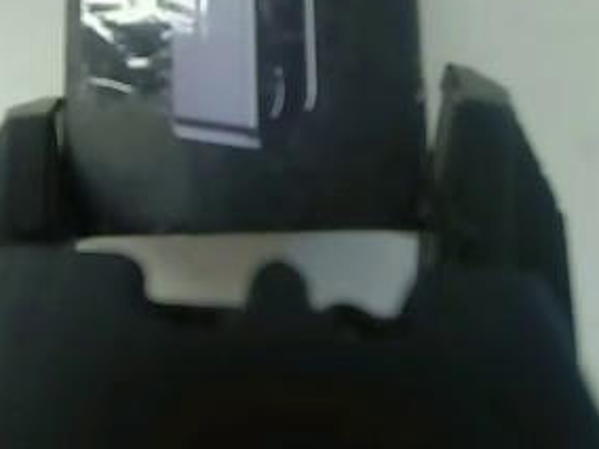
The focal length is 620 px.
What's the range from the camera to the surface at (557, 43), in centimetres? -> 15.1 cm.
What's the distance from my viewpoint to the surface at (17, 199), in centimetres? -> 7.9 cm.
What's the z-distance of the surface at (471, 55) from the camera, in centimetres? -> 14.5 cm.
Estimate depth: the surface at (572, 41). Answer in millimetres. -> 151 mm.
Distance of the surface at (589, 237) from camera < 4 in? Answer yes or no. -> No.
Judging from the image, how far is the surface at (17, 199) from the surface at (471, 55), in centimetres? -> 10.7 cm.
